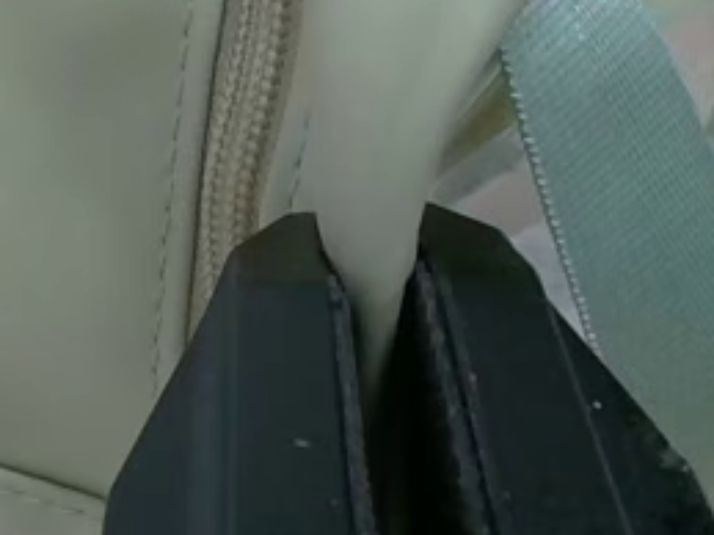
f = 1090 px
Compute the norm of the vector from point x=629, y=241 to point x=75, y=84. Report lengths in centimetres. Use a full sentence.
Between point x=629, y=241 and point x=75, y=84, the distance is 5.7 cm.
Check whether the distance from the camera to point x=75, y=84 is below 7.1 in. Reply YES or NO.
YES
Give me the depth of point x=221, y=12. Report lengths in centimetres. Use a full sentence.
Relative to the camera, point x=221, y=12 sits at a depth of 9.8 cm.
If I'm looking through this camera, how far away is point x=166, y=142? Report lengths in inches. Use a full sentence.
Along the camera's viewing axis, point x=166, y=142 is 4.2 in out.
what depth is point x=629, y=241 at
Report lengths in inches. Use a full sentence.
In camera coordinates, point x=629, y=241 has a depth of 4.2 in.
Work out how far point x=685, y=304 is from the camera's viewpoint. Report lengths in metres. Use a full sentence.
Measured from the camera, point x=685, y=304 is 0.110 m away.
